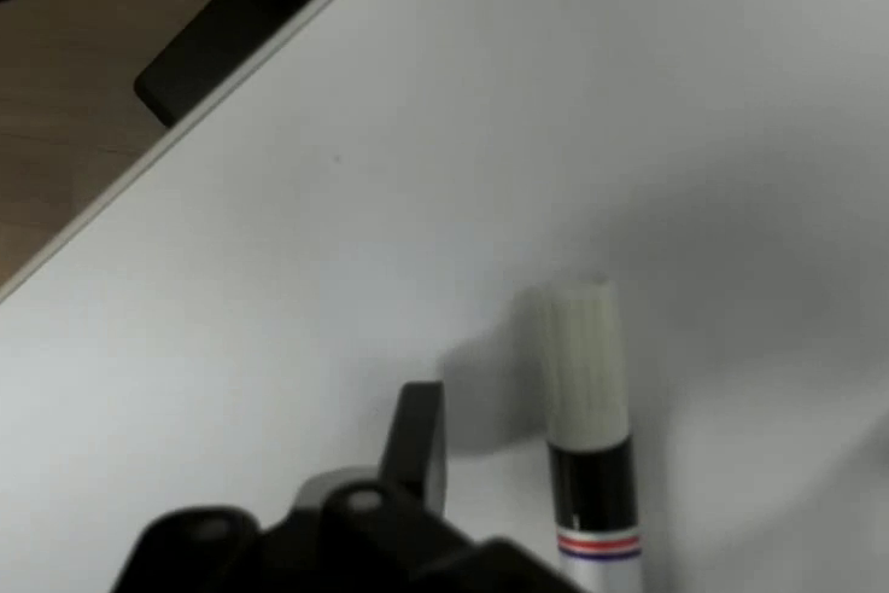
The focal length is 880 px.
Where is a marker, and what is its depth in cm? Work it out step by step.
Position in the image: (585, 401)
Edges: (550, 455), (630, 447)
Apparent size = sqrt((630 - 550)**2 + (455 - 447)**2) = 80 px
Real size ~ 1.4 cm
Depth = focal length * real size / apparent size = 880 * 1.4 / 80 = 15.4 cm
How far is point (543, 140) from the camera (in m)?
0.151
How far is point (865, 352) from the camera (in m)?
0.160
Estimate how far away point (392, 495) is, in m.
0.118
